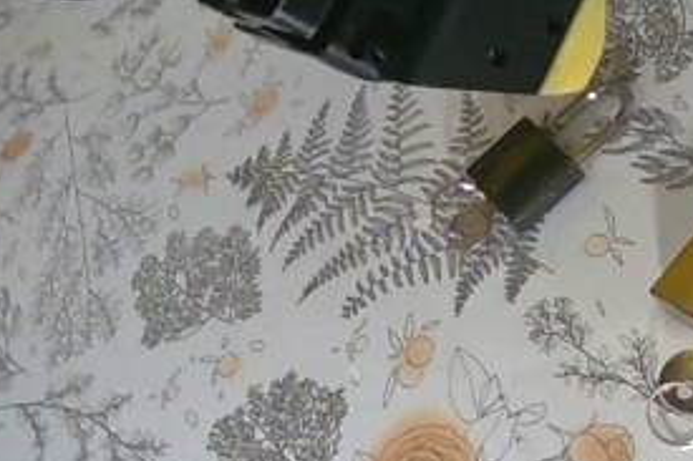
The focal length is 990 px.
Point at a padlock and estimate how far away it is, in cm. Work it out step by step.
Position in the image: (525, 172)
Opposite edges: (450, 241), (621, 88)
Size in the image = √((621 − 450)² + (241 − 88)²) = 229 px
Physical size ≈ 7.8 cm
Distance from the camera = focal length × physical size / size in the image = 990 × 7.8 / 229 = 33.7 cm
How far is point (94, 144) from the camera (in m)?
0.473
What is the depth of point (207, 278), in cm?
38.6
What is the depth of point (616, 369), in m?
0.283
